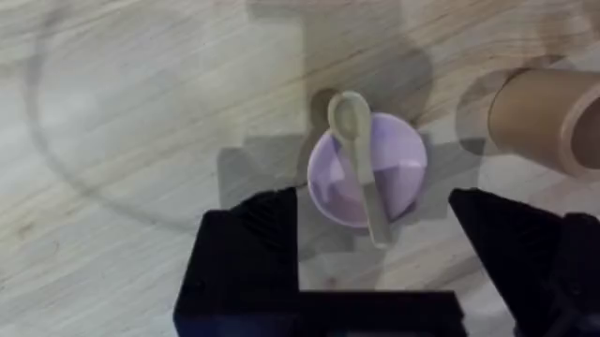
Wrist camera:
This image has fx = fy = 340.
**Question:** Depth to the surface at 141,157, please. (in centimeters) No need to be exact.
**Answer:** Approx. 21 cm

**Question:** Report the depth value at the surface at 314,43. (in centimeters) No need to be exact.
**Answer:** Approx. 20 cm

**Question:** Tell me how far into the scene the surface at 177,240 sits, measured from the camera. (in centimeters) No need to be exact.
**Answer:** Approx. 23 cm

**Question:** How far off is the surface at 29,21 from whoever took this picture in centimeters? No need to be exact.
**Answer:** Approx. 18 cm

**Question:** How far is the surface at 390,138 from where the picture was taken in centimeters? No need to be exact.
**Answer:** Approx. 22 cm

**Question:** In the actual world, the surface at 177,240 is how far from the surface at 390,138 in centimeters? No need to be exact.
**Answer:** Approx. 16 cm

